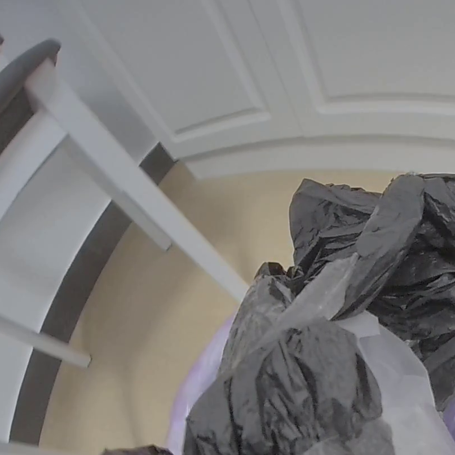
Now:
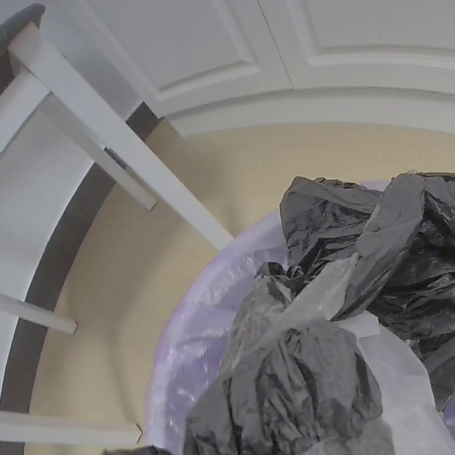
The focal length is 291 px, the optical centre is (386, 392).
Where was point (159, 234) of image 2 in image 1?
[174, 275]
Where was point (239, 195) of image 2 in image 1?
[251, 240]
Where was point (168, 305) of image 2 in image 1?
[181, 346]
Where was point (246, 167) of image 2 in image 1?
[258, 213]
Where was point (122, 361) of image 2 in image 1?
[135, 398]
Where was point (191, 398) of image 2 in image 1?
hidden
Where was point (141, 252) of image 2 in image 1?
[156, 292]
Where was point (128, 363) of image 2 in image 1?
[141, 401]
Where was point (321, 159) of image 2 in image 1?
hidden
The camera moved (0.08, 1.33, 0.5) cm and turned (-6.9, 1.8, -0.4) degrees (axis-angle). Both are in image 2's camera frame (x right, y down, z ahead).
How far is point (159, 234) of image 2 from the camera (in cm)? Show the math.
In image 1: (174, 275)
Lens distortion: too large to triangulate
Depth ≈ 44.4 cm
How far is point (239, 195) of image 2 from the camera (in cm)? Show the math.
In image 1: (251, 240)
Lens distortion: too large to triangulate
Depth ≈ 43.1 cm
